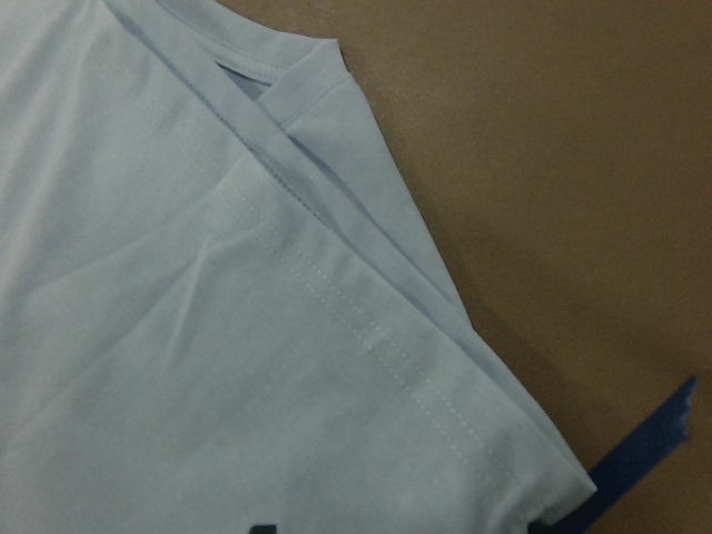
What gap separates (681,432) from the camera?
14.2 centimetres

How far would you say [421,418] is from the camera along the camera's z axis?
0.525 ft

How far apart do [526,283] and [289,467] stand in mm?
96

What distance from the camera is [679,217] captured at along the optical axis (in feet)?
0.51

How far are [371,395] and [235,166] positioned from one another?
0.10 meters

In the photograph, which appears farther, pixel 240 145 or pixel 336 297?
pixel 240 145

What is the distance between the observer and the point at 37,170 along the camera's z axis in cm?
22.6

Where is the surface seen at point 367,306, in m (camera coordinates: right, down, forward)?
(0.003, 0.014, 0.173)

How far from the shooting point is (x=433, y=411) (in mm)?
160

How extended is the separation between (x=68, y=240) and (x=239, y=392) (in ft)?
0.34

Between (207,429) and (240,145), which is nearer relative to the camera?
(207,429)

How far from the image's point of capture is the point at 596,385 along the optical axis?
151mm

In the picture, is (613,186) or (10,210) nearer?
(613,186)

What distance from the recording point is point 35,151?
9.04 inches

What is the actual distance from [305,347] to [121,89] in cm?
14.5

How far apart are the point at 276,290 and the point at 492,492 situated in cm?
9.5

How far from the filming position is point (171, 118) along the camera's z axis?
0.21m

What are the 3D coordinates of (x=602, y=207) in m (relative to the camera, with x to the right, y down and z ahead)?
(0.077, -0.018, 0.163)

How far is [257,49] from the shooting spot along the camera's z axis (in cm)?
21.3

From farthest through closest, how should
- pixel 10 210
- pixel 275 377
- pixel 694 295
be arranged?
pixel 10 210
pixel 275 377
pixel 694 295

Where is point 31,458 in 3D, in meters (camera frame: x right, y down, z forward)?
(-0.122, 0.072, 0.191)

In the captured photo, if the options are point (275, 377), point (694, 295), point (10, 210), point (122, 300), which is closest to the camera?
point (694, 295)

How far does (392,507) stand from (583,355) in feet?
0.24
